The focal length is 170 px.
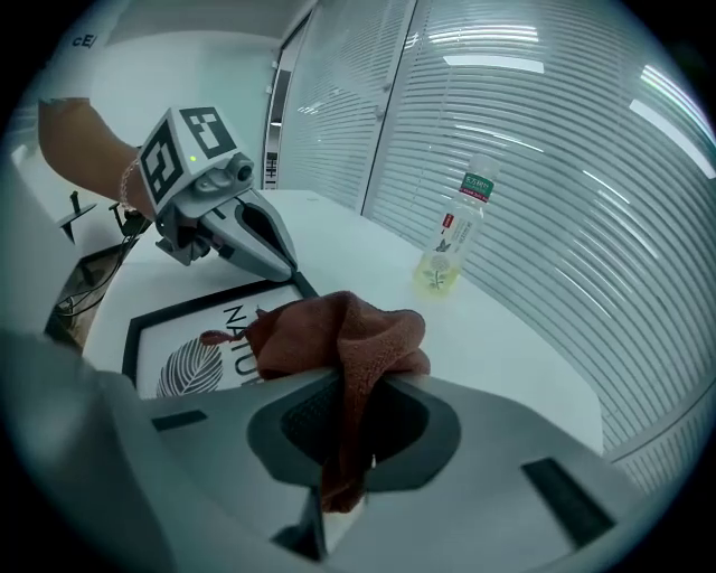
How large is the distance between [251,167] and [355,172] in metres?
0.486

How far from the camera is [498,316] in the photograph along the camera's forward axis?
0.238 metres

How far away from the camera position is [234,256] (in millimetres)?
140

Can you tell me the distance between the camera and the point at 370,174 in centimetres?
47.2

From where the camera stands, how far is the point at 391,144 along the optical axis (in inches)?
16.00

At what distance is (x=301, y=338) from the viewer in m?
0.111

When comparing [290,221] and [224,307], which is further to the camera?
[290,221]

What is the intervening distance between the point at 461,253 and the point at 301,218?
0.367m

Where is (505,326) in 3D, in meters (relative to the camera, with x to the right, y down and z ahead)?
(0.237, 0.068, 0.219)

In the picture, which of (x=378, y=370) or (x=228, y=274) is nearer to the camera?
(x=378, y=370)

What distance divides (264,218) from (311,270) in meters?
0.094

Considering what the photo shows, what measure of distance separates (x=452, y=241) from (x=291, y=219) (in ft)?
1.172

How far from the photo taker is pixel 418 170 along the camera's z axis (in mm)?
373

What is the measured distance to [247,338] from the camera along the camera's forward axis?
12.9 centimetres

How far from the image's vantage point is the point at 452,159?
30.1cm

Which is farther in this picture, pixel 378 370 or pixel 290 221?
pixel 290 221

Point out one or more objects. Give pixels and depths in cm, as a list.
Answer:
- cloth (335, 330): 11.1 cm

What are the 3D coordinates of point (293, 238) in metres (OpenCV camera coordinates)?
(-0.125, -0.088, 0.307)
